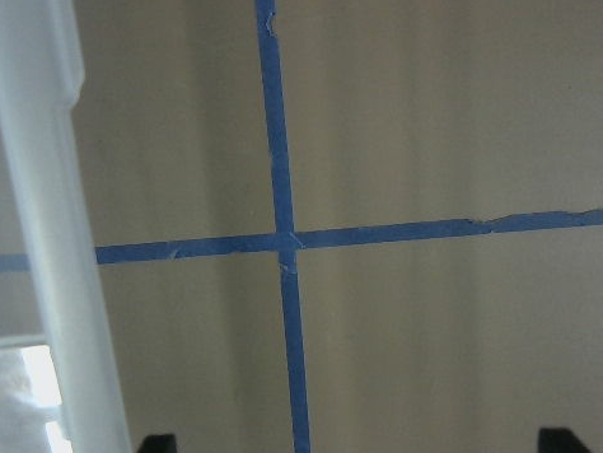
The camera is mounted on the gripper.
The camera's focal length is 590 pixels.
**How far is the surface at (x=496, y=420) from me, looking through this camera? Round it.**
36 cm

**Work out how far the surface at (x=467, y=182) is from the camera's viewpoint. Round it.**
32 cm

**the surface at (x=599, y=326) further from lens than the surface at (x=210, y=33)
Reply YES or NO.**
YES

**Distance of the surface at (x=496, y=420) relative to the surface at (x=593, y=94)? Round it.**
20 cm

**From this vantage point, how far off is the surface at (x=239, y=98)? Round it.**
31 cm

**Range to the surface at (x=115, y=267)? Round it.**
33 cm

**Can you tell how far the surface at (x=593, y=94) is from the camera? Round it.**
31 cm

